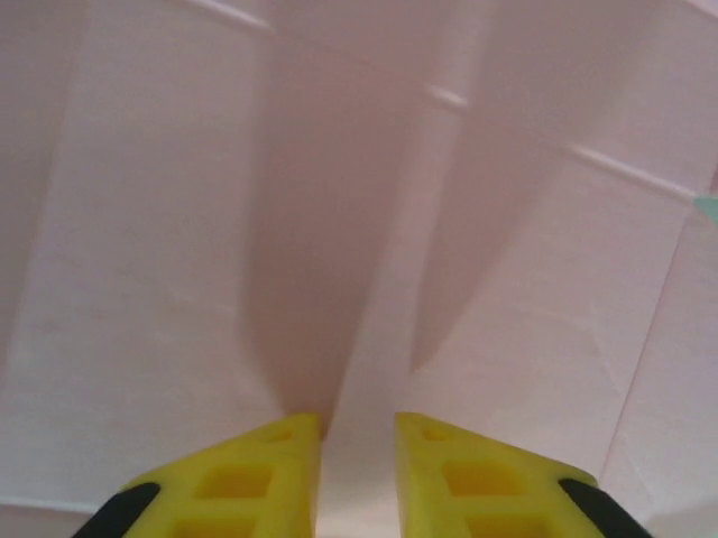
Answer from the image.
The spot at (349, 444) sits 0.100 m from the camera.
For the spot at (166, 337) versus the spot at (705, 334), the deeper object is the spot at (705, 334).
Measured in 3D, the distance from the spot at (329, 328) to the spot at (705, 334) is 0.102 m.
